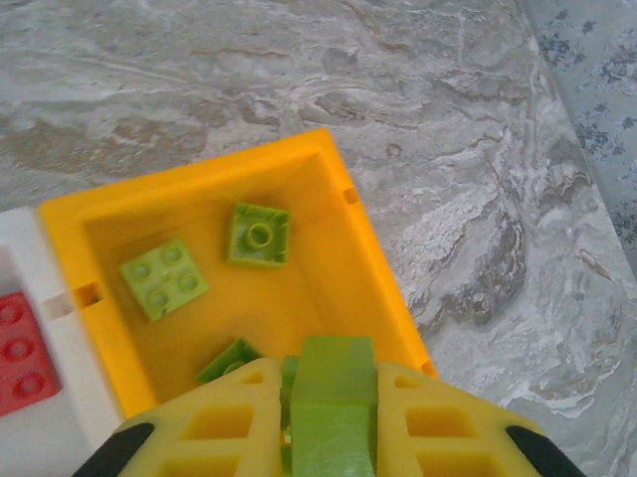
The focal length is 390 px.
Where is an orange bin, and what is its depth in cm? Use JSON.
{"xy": [370, 260], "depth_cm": 18.0}
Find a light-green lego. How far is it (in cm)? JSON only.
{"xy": [333, 363], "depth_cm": 8.7}
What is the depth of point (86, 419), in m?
0.124
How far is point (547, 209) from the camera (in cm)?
36.0
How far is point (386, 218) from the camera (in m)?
0.282
